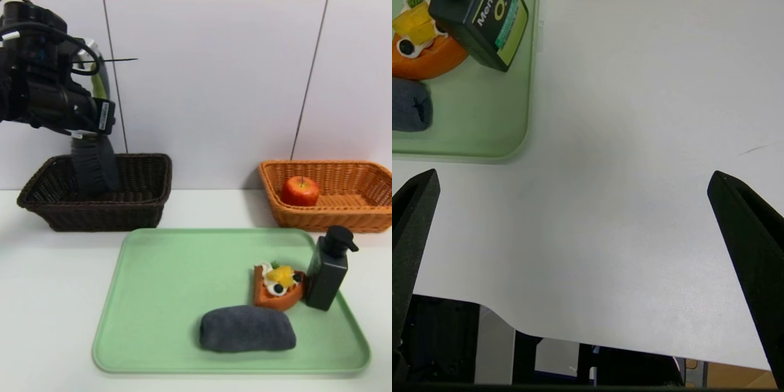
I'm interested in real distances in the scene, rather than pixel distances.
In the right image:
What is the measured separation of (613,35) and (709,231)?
7.92 inches

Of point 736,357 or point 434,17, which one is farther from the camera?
point 736,357

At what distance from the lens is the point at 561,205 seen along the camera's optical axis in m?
0.338

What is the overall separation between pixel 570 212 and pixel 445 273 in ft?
0.471

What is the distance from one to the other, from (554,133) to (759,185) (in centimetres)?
18.7

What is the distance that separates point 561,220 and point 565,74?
0.141 meters

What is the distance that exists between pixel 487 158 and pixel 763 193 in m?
0.251

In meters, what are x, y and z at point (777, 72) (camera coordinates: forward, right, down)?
(0.327, 0.161, -0.107)

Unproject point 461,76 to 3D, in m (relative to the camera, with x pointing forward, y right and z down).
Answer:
(0.347, -0.129, -0.122)

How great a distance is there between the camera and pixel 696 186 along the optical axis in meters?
0.329

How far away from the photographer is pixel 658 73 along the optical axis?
1.097 feet

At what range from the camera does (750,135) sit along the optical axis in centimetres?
32.7

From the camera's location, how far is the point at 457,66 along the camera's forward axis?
0.348 meters

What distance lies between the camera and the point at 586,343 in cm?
33.8

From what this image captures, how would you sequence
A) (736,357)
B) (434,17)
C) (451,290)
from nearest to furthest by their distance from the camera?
(434,17) → (736,357) → (451,290)

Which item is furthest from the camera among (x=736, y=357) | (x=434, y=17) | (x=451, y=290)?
(x=451, y=290)

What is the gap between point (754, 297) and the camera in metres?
0.100

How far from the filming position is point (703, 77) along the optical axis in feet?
1.088

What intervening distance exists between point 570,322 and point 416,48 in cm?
29.4

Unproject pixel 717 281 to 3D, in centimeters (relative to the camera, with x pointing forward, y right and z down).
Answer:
(32.6, 11.2, 7.5)

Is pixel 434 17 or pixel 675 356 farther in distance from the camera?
pixel 675 356

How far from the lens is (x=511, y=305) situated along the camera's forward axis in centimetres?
33.9

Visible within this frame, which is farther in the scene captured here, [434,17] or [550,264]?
[550,264]
